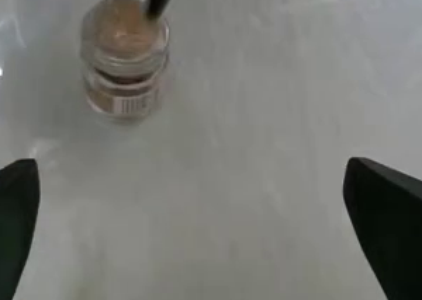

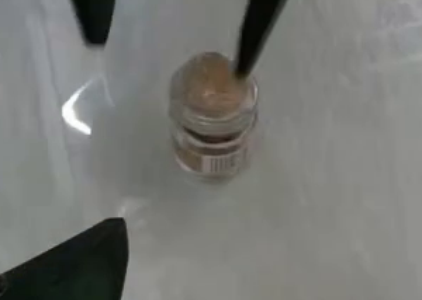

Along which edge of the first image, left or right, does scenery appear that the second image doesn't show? Right.
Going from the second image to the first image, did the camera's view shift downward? Yes.
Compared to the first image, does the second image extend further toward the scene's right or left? Left.
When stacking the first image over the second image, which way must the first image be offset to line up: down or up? Down.
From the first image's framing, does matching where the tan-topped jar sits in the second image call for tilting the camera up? Yes.
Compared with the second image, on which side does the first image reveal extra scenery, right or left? Right.
